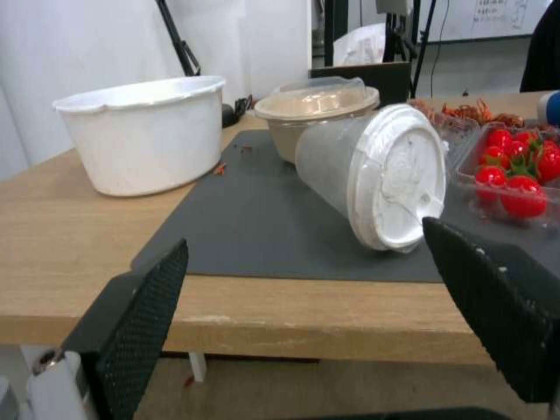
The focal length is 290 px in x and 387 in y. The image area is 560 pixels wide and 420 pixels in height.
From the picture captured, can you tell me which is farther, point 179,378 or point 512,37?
point 512,37

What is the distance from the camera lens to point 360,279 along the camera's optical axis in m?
0.222

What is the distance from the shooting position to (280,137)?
0.387 metres

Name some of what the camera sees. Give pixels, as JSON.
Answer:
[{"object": "clear cup", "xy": [373, 174]}]

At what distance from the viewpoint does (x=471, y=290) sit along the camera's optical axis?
8.7cm

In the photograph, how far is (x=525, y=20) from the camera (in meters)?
2.256

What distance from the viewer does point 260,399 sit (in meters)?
0.995

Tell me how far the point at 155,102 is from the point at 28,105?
83.1 centimetres

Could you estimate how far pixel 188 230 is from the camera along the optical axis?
11.96 inches

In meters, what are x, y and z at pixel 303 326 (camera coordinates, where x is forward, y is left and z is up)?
(0.194, -0.016, -0.058)

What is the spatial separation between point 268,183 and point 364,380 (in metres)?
0.870

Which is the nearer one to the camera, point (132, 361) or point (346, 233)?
point (132, 361)

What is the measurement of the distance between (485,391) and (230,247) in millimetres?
1114

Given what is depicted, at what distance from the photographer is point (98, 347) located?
0.066 metres

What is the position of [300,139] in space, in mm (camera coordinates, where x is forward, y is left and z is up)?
(340, -25, 66)

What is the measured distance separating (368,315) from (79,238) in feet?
1.015

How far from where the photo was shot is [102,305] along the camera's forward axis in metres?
0.079

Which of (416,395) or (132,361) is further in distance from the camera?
(416,395)
